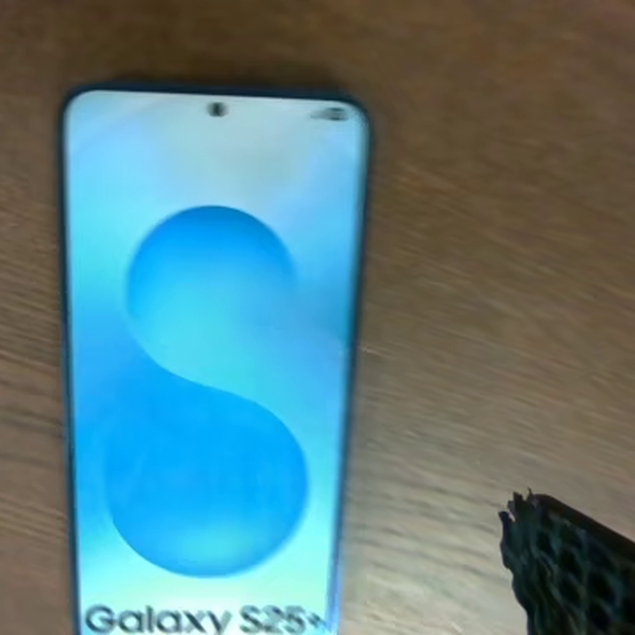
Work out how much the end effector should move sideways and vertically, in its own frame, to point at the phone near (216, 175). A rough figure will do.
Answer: It's 1 centimeter left and 4 centimeters up in the gripper's frame.
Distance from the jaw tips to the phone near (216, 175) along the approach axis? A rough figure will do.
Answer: About 7 centimeters, forward only.
